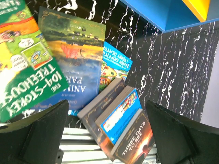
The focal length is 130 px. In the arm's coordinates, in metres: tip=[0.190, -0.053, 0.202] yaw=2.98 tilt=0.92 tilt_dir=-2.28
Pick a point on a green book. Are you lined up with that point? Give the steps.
Green book: pixel (24, 68)
Going straight down, the gripper lands at: (67, 85)
Gap right in the image ≈ -0.072 m
Gap up in the image ≈ 0.033 m
Image right, in the arm's axes = (cos(yaw), sin(yaw)) = (cos(2.98), sin(2.98)) = (-0.987, 0.161)
Image up, in the arm's axes = (-sin(yaw), cos(yaw)) = (-0.161, -0.987)
Move = gap right · image right + gap up · image up = -0.072 · (-0.987, 0.161) + 0.033 · (-0.161, -0.987) = (0.066, -0.044) m
Goal = tip + move = (0.190, -0.053) + (0.066, -0.044) = (0.256, -0.097) m
Length of the move = √(0.066² + (-0.044)²) = 0.079 m
Lined up (within 0.02 m)? 0.079 ≥ 0.02, so no
